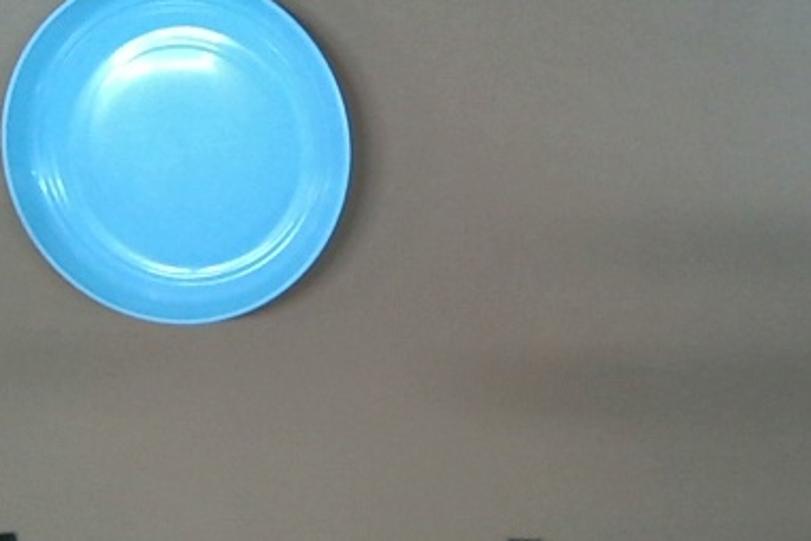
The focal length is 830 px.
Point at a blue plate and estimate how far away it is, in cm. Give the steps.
Pixel: (175, 148)
Opposite edges: (1, 144), (352, 144)
Apparent size = 352 - 1 = 351 px
Actual size ≈ 20.1 cm
Distance from the camera = focal length · actual size / apparent size = 830 · 20.1 / 351 = 47.5 cm
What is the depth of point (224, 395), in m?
0.515
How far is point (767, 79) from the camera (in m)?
0.442
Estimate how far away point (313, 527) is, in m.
0.529
